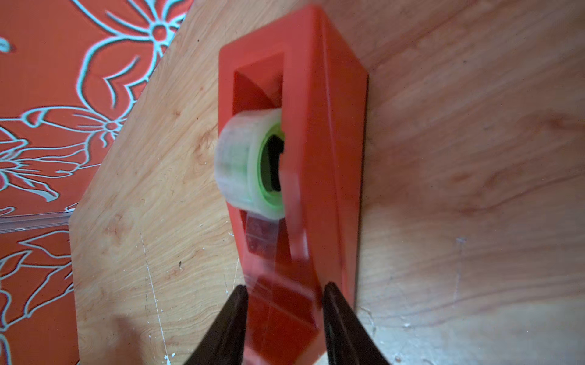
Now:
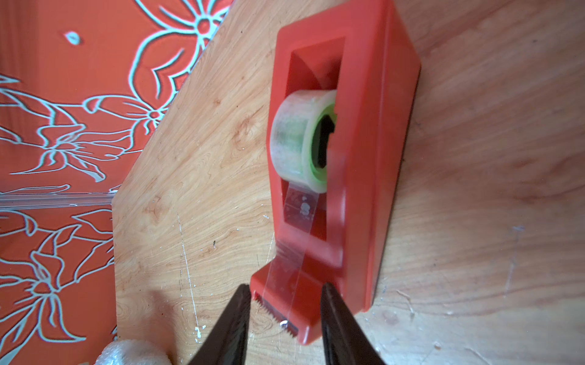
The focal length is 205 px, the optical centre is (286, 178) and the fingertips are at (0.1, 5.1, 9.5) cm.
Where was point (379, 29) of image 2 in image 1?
[316, 50]
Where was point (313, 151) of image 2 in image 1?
[263, 176]
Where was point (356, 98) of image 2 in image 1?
[301, 116]
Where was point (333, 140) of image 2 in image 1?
[284, 160]
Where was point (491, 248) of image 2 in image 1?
[440, 260]
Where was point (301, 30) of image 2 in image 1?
[242, 48]
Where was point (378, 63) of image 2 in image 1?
[319, 84]
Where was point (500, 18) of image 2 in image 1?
[435, 38]
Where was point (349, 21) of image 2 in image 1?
[286, 39]
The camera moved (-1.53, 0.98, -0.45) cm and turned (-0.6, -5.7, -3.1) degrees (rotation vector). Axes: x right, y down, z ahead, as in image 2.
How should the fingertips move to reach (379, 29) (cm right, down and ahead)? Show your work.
In image 1: (316, 50)
Lens distortion: small
Corrected for the turn = (316, 50) rotated by (0.6, 5.7, 3.1) degrees = (345, 47)
Disparity in x = 345 - 379 = -34 px
Pixels from centre = 345 - 286 = 59 px
Depth = (focal length * move right - pixels from centre * move ahead) / disparity = (205 * (-1.53) - 59 * (-0.45)) / (-34) = (-313.65 - (-26.55)) / (-34) = -287.1 / (-34) = 8.4 cm
Right of the camera ~ 3.8 cm
Down from the camera ~ -5.7 cm
From the fingertips = (right, down, depth) - fingertips = (3.8, -5.7, 8.4) - (0.1, 5.1, 9.5) = (3.7, -10.8, -1.1) cm
Would the fingertips close on that exact spot? no
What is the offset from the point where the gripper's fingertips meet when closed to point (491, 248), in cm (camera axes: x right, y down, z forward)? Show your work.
In image 1: (440, 260)
Lens distortion: small
Corrected for the turn = (440, 260) rotated by (0.6, 5.7, 3.1) degrees = (469, 274)
Disparity in y = 274 - 248 = 26 px
Pixels from centre = 274 - 178 = 96 px
Depth = (focal length * move down - pixels from centre * move ahead) / disparity = (205 * 0.98 - 96 * (-0.45)) / 26 = (200.9 - (-43.2)) / 26 = 244.1 / 26 = 9.4 cm
Right of the camera ~ 9.4 cm
Down from the camera ~ 3.0 cm
From the fingertips = (right, down, depth) - fingertips = (9.4, 3.0, 9.4) - (0.1, 5.1, 9.5) = (9.3, -2.1, -0.1) cm
Would the fingertips close on that exact spot? no
